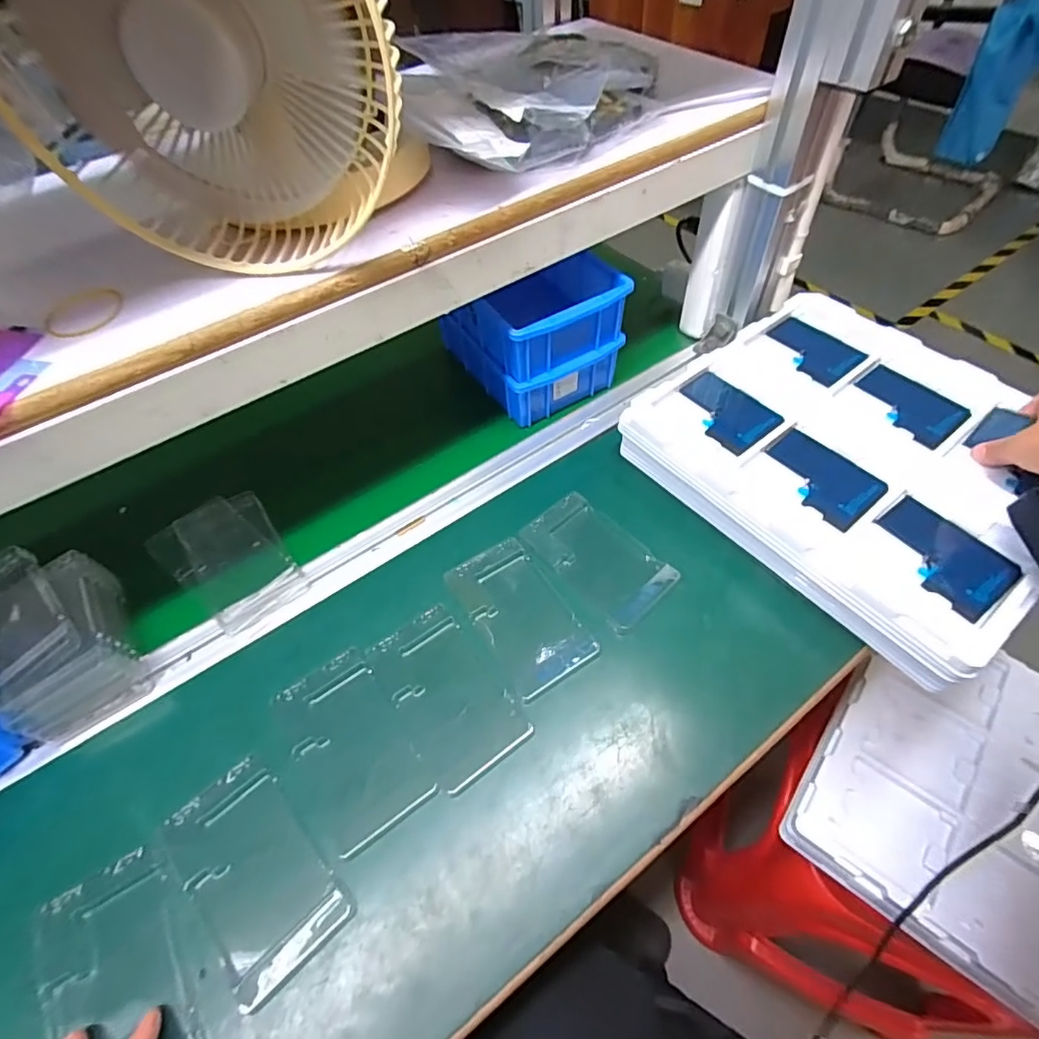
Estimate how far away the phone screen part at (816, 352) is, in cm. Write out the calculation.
Endpoints: (769, 329), (850, 372)
True size ~ 9.2 cm
Apparent size = sqrt((850 - 769)**2 + (372 - 329)**2) = 92 px
Focal length ~ 550 px
Distance from the camera = focal length * true size / apparent size = 550 * 9.2 / 92 = 55.0 cm
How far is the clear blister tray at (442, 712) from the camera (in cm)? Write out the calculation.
Endpoints: (401, 628), (494, 766)
True size ~ 12.5 cm
Apparent size = sqrt((494 - 401)**2 + (766 - 628)**2) = 166 px
Distance from the camera = focal length * true size / apparent size = 550 * 12.5 / 166 = 41.4 cm
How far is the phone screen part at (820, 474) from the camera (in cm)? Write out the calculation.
Endpoints: (767, 447), (867, 511)
True size ~ 9.9 cm
Apparent size = sqrt((867 - 767)**2 + (511 - 447)**2) = 119 px
Distance from the camera = focal length * true size / apparent size = 550 * 9.9 / 119 = 45.8 cm
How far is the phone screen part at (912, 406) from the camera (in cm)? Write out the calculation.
Endpoints: (860, 377), (955, 432)
True size ~ 9.9 cm
Apparent size = sqrt((955 - 860)**2 + (432 - 377)**2) = 110 px
Distance from the camera = focal length * true size / apparent size = 550 * 9.9 / 110 = 49.5 cm
